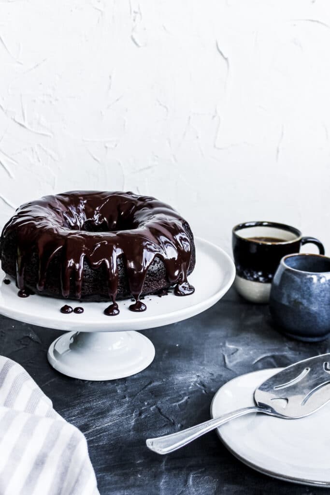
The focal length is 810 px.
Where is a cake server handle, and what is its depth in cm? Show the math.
Position in the image: (195, 431)
Edges: (150, 448), (265, 409)
Span in the image = √((265 - 150)² + (448 - 409)²) = 121 px
Physical span ≈ 11.4 cm
Depth = focal length × physical span / span in the image = 810 × 11.4 / 121 = 76.3 cm
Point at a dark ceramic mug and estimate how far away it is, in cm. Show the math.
Position in the image: (263, 254)
Edges: (236, 289), (286, 225)
Span in the image = √((286 - 236)² + (289 - 225)²) = 81 px
Physical span ≈ 10.7 cm
Depth = focal length × physical span / span in the image = 810 × 10.7 / 81 = 107.0 cm
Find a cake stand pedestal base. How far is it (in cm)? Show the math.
Position in the image: (101, 354)
Edges: (47, 356), (154, 352)
Span in the image = √((154 - 47)² + (356 - 352)²) = 107 px
Physical span ≈ 12.3 cm
Depth = focal length × physical span / span in the image = 810 × 12.3 / 107 = 93.1 cm
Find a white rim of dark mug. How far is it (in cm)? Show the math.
Position in the image: (267, 225)
Edges: (232, 228), (302, 234)
Span in the image = √((302 - 232)² + (234 - 228)²) = 70 px
Physical span ≈ 9.5 cm
Depth = focal length × physical span / span in the image = 810 × 9.5 / 70 = 109.9 cm
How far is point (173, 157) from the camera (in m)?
1.278
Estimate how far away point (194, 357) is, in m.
0.952
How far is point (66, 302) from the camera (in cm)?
89.5
